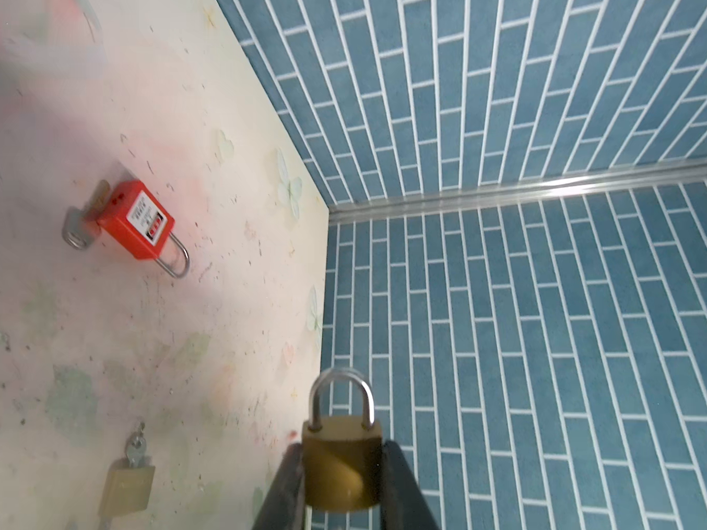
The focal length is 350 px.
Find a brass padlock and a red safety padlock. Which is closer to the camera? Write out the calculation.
Brass padlock: pixel (341, 439), depth ≈ 8.7 cm
Red safety padlock: pixel (136, 220), depth ≈ 26.1 cm
Depths: 8.7 < 26.1
Closer to the camera: brass padlock
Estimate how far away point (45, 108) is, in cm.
22.5
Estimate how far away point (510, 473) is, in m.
0.58
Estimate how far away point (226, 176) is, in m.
0.42
